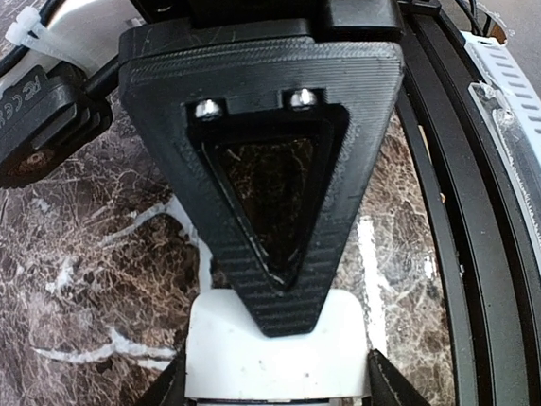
**Looking at this photo, what's the depth of the spot at pixel x=8, y=149?
1. 51 millimetres
2. 80 millimetres**
2. 80 millimetres

**Between the spot at pixel x=20, y=368 and the spot at pixel x=167, y=265, what's the distance?
1. 92 millimetres
2. 59 millimetres
3. 24 millimetres
4. 38 millimetres**
1. 92 millimetres

**What's the length of the vector from the spot at pixel x=8, y=149 to the spot at pixel x=385, y=24?
1. 188 millimetres
2. 68 millimetres
3. 113 millimetres
4. 41 millimetres**
3. 113 millimetres

**I want to know how far the spot at pixel x=315, y=246 is from the spot at pixel x=351, y=200.
1. 31 millimetres
2. 14 millimetres**
2. 14 millimetres

**Give the depth of the spot at pixel x=351, y=200 relative to the camera.
1. 298 millimetres
2. 119 millimetres
3. 75 millimetres
4. 188 millimetres**
3. 75 millimetres

